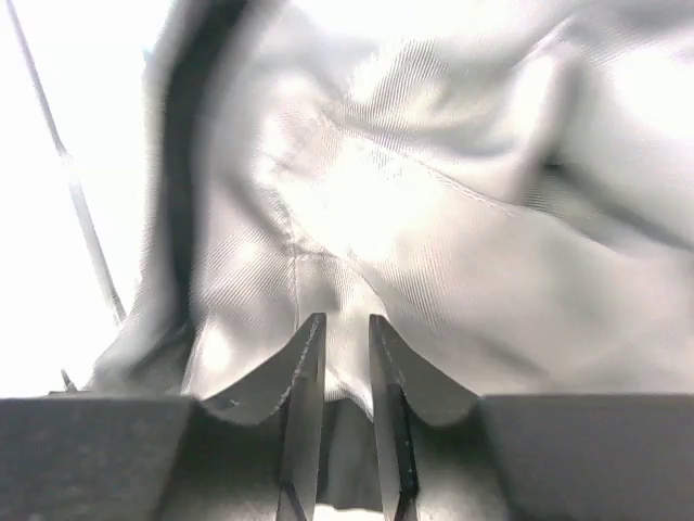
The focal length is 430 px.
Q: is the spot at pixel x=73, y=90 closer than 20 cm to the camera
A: nope
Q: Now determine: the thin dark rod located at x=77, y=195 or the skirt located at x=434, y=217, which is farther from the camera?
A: the thin dark rod
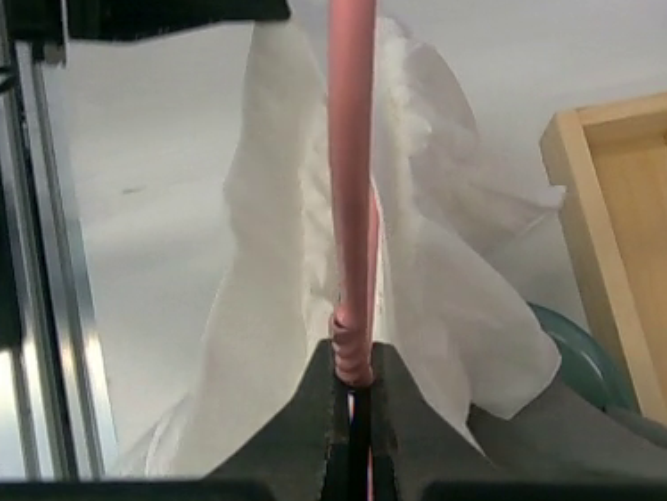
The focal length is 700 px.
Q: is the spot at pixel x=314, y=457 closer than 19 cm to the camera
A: yep
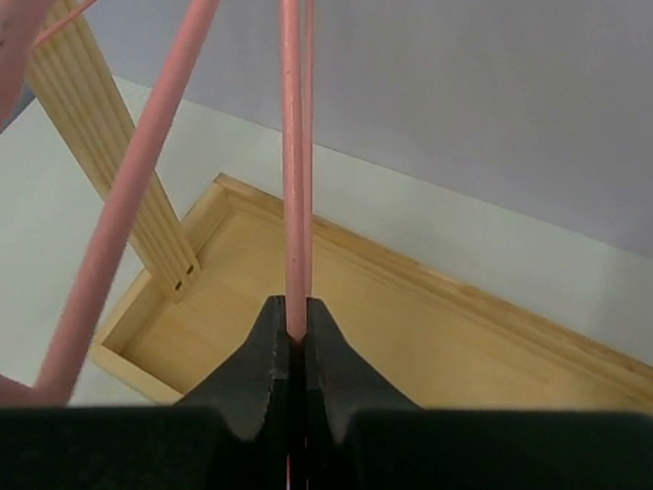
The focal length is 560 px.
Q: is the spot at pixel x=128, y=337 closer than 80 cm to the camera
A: yep
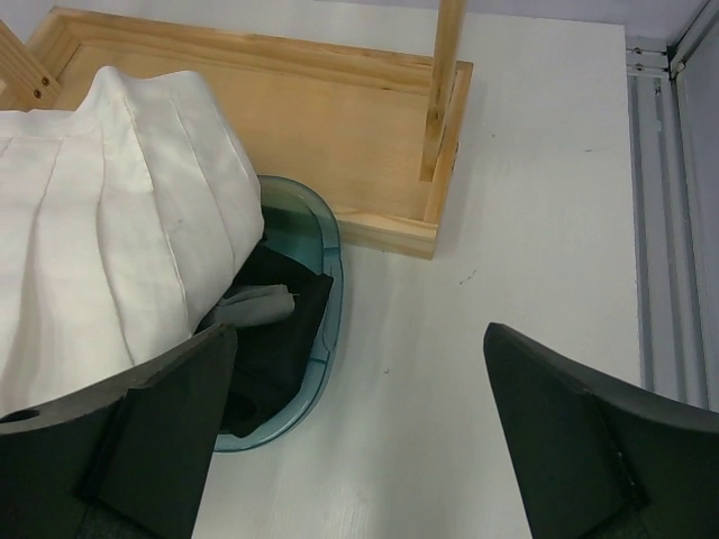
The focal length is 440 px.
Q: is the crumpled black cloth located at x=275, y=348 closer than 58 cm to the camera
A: yep
